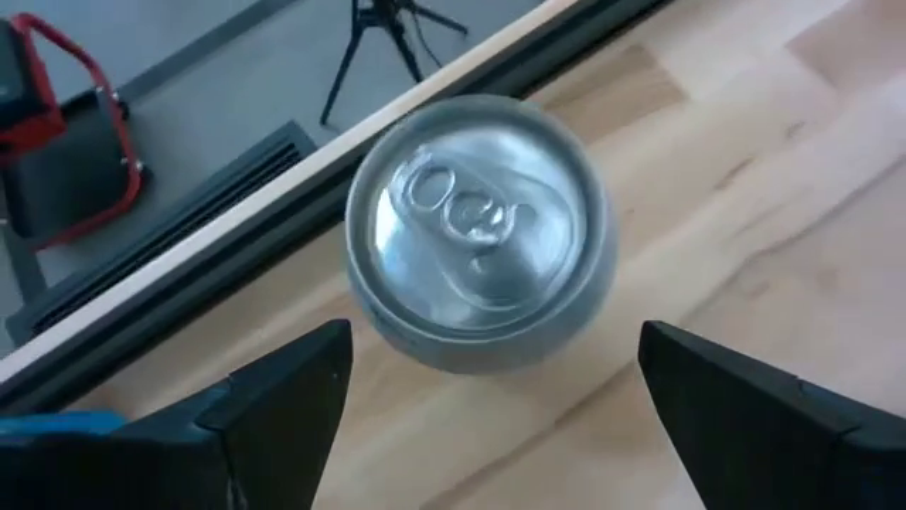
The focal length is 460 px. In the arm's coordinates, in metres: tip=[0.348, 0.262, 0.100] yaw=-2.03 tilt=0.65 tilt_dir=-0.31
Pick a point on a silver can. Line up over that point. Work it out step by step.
Silver can: pixel (511, 282)
Where the gripper would land: (500, 346)
Error right in the image ≈ 0.003 m
Error up in the image ≈ 0.016 m
Image right, in the arm's axes = (cos(yaw), sin(yaw)) = (cos(-2.03), sin(-2.03)) = (-0.443, -0.896)
Image up, in the arm's axes = (-sin(yaw), cos(yaw)) = (0.896, -0.443)
Move = error right · image right + error up · image up = 0.003 · (-0.443, -0.896) + 0.016 · (0.896, -0.443) = (0.013, -0.010) m
Goal = tip + move = (0.348, 0.262) + (0.013, -0.010) = (0.361, 0.252) m
Length of the move = √(0.013² + (-0.010)²) = 0.016 m
Lined up before moving (within 0.02 m)? 0.016 < 0.02, so yes
